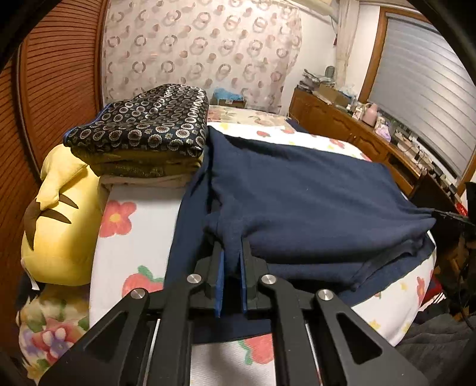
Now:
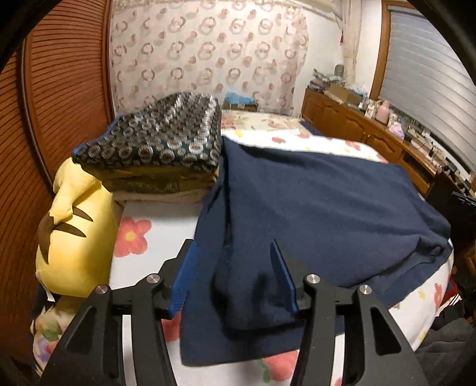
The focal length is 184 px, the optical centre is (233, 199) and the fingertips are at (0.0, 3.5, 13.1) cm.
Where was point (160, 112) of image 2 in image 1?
[149, 101]
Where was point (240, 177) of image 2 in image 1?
[224, 165]
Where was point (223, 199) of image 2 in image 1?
[206, 185]
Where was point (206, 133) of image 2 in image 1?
[193, 121]
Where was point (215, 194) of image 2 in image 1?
[199, 179]
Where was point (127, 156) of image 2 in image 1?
[116, 139]
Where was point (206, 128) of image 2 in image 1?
[193, 116]
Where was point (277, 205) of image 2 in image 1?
[258, 193]
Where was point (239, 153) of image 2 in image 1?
[224, 143]
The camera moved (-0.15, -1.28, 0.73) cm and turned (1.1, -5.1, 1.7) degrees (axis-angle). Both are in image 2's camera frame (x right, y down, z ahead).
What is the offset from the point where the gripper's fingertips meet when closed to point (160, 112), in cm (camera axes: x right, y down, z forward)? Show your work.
In image 1: (149, 101)
Lens distortion: too large to triangulate
Estimated depth ≈ 27.3 cm
Right of the camera ≈ -12.6 cm
Down from the camera ≈ -15.1 cm
Offset = (right, down, depth) - fingertips = (-12.6, -15.1, 27.3) - (0.0, 3.5, 13.1) = (-12.6, -18.6, 14.2) cm
Between the fingers? no
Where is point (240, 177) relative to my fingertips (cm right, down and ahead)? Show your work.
In image 1: (224, 165)
Lens distortion: small
Corrected for the turn = (224, 165) rotated by (-1.1, 5.1, -1.7) degrees = (239, 169)
Parallax in y = 169 - 177 = -8 px, too small to triangulate
Estimated depth ≈ 21.9 cm
Right of the camera = (x - centre x) * depth / focal length = (240 - 233) * 21.9 / 184 = 0.8 cm
Down from the camera = (y - centre y) * depth / focal length = (177 - 199) * 21.9 / 184 = -2.6 cm
Offset = (right, down, depth) - fingertips = (0.8, -2.6, 21.9) - (0.0, 3.5, 13.1) = (0.8, -6.1, 8.8) cm
Between the fingers? no
